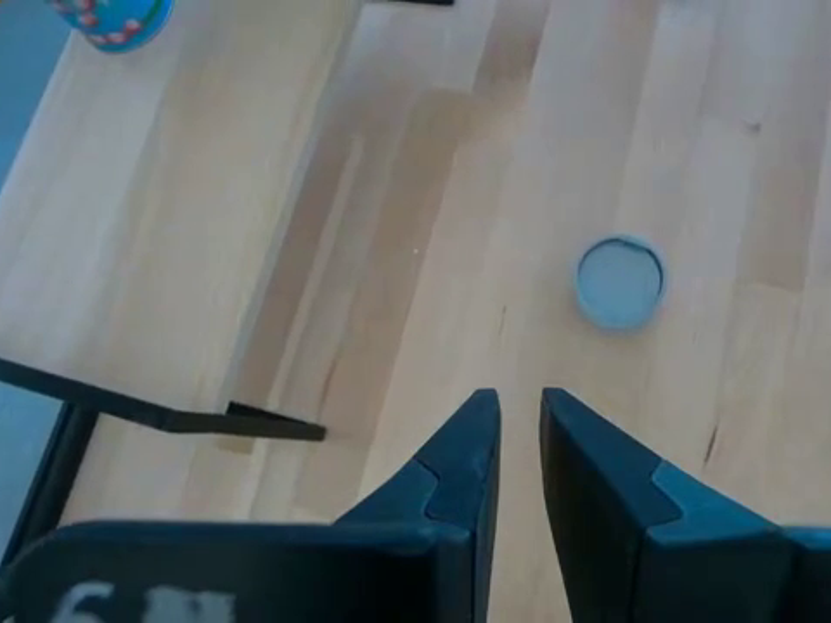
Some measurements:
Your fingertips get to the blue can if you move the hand 23.2 cm to the left, 10.5 cm up and 29.6 cm forward.
